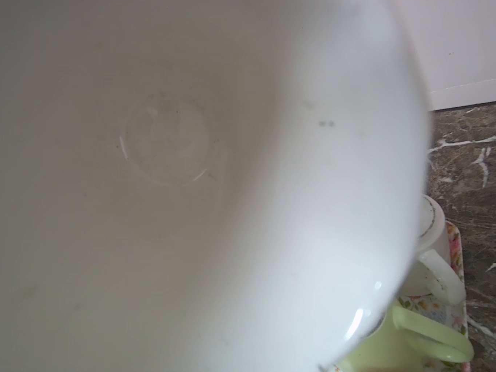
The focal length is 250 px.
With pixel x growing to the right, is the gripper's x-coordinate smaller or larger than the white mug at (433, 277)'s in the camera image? Smaller.
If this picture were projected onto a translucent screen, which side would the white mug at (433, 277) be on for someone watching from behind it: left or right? Left.
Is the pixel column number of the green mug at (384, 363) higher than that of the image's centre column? Yes.
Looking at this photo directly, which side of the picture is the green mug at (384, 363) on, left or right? Right.
